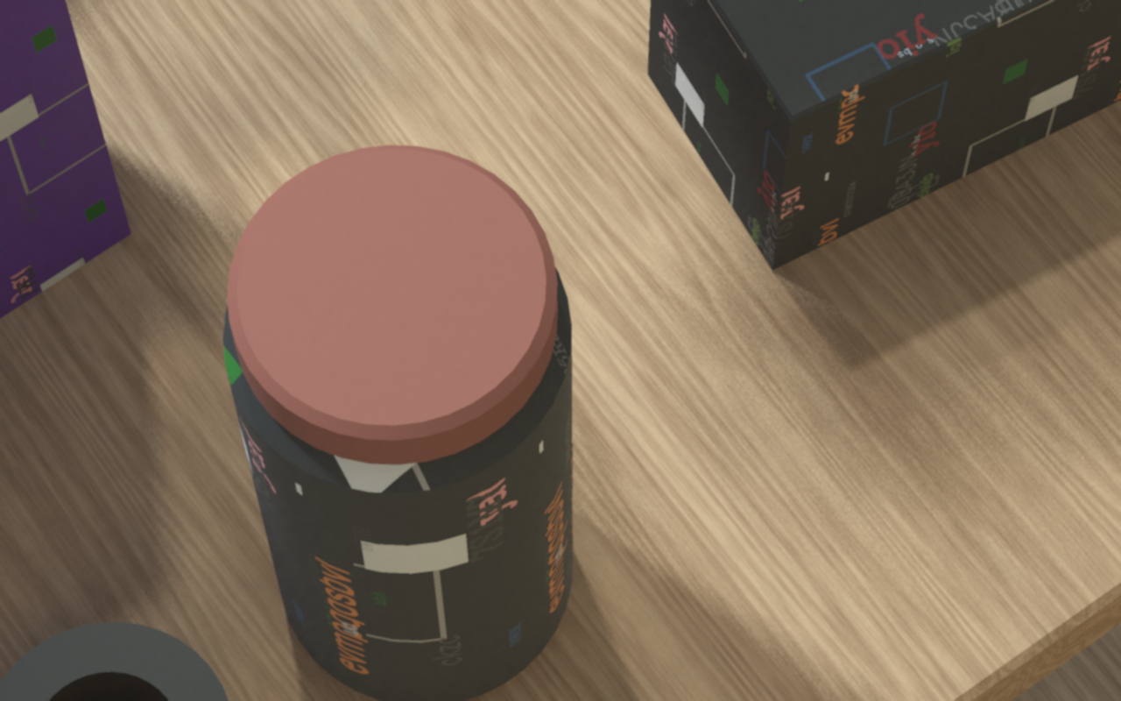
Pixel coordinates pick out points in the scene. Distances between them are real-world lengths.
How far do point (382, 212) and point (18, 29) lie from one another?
109 mm

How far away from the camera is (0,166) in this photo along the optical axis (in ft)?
2.19

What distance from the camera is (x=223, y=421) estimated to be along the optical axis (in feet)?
2.32

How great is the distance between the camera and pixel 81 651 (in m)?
0.66

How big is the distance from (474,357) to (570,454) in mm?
69

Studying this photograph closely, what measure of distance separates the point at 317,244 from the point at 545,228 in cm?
17.0

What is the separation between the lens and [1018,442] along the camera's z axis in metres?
0.70

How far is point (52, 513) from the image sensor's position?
698 millimetres

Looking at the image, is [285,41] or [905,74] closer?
[905,74]

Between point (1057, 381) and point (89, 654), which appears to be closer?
point (89, 654)

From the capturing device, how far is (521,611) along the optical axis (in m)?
0.64

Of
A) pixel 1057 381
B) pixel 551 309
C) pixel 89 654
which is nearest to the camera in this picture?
pixel 551 309

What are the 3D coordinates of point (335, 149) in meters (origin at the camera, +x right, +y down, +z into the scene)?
(-0.054, -0.048, 0.738)

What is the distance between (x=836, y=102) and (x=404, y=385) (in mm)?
153

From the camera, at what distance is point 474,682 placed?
0.66 metres

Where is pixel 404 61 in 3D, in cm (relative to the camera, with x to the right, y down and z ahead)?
(-3.8, -7.0, 74.9)

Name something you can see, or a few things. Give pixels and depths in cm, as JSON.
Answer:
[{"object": "jar", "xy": [407, 419], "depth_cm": 54.9}]

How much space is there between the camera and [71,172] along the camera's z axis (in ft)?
2.26
